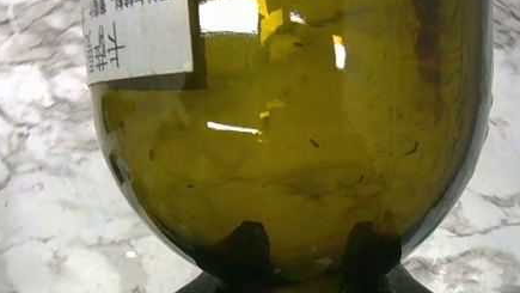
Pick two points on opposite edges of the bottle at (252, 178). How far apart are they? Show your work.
Real size ≈ 6.8 cm
Endpoints: (115, 178), (468, 178)
Size in pixels = 468 - 115 = 353 px
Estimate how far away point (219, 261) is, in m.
0.10
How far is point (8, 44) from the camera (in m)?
0.34
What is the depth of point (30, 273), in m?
0.36
